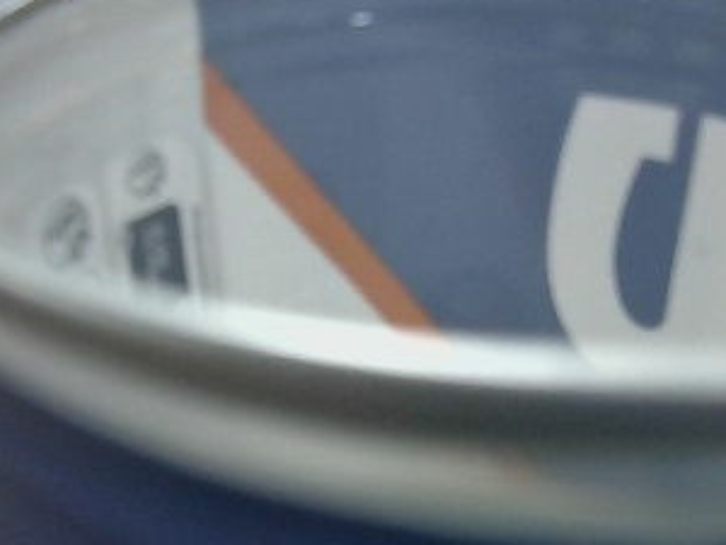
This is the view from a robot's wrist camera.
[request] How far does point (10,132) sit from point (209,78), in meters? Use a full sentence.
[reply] The Euclidean distance from point (209,78) to point (10,132) measures 0.031 meters.
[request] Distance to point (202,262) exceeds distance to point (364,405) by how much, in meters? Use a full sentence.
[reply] The front-to-back separation from point (364,405) back to point (202,262) is 0.070 meters.
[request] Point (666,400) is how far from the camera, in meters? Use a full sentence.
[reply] The estimated depth of point (666,400) from the camera is 0.079 meters.
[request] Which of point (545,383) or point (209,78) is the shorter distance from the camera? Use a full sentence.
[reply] Of point (545,383) and point (209,78), the lower depth value goes to point (545,383).
